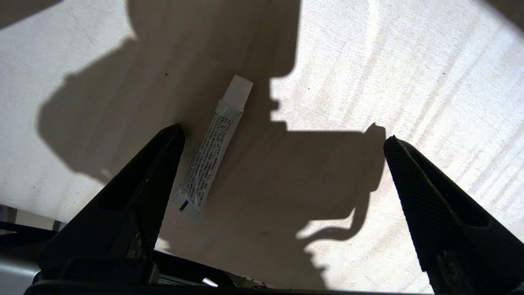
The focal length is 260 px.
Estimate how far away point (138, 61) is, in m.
0.110
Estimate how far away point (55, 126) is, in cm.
11.7
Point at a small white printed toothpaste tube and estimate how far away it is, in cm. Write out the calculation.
Pixel: (193, 191)
Opposite edges: (202, 140), (225, 149)
Span in the image = sqrt((225 - 202)**2 + (149 - 140)**2) = 25 px
Actual span ~ 1.2 cm
Distance = focal length * actual span / span in the image = 260 * 1.2 / 25 = 12.5 cm
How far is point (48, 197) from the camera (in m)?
0.132
